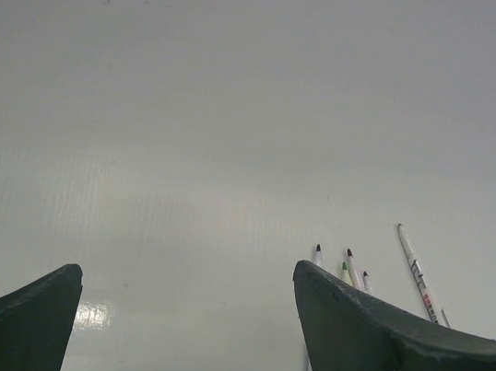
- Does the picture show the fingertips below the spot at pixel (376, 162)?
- yes
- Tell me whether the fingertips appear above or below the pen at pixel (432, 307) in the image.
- above
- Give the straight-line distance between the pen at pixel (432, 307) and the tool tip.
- 24.6 cm
